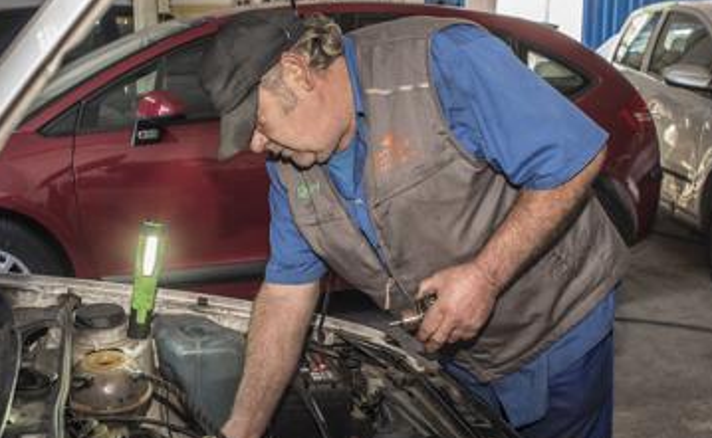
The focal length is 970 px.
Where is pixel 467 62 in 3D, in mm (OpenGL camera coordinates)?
(216, 306, -1907)

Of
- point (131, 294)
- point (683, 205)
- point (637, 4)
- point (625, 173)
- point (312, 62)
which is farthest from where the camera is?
point (637, 4)

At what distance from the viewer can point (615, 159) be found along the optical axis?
4766 mm

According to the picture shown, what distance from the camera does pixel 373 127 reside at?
197 cm

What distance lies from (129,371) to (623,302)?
12.8ft

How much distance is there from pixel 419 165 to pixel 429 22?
307 millimetres

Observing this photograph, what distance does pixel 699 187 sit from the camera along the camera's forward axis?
5.66 meters

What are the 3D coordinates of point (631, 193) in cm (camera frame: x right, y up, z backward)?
(136, 13, -487)

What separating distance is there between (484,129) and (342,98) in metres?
0.28

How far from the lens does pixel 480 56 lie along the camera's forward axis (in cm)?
190

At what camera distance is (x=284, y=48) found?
175 centimetres

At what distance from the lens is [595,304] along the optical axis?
222 centimetres

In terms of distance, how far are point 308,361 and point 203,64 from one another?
2.58 feet

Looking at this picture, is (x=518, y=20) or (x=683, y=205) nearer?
(x=518, y=20)

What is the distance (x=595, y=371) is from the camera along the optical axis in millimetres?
2286

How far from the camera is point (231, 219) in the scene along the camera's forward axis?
4.20 metres

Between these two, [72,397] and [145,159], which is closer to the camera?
[72,397]

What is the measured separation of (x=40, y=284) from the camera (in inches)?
97.2

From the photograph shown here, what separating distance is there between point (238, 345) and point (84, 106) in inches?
89.3

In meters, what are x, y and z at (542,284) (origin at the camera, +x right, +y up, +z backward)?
(0.41, -0.14, -2.14)

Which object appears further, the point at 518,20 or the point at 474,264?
the point at 518,20

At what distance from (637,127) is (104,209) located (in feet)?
8.52

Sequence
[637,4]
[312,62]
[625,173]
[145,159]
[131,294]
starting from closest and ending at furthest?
1. [312,62]
2. [131,294]
3. [145,159]
4. [625,173]
5. [637,4]
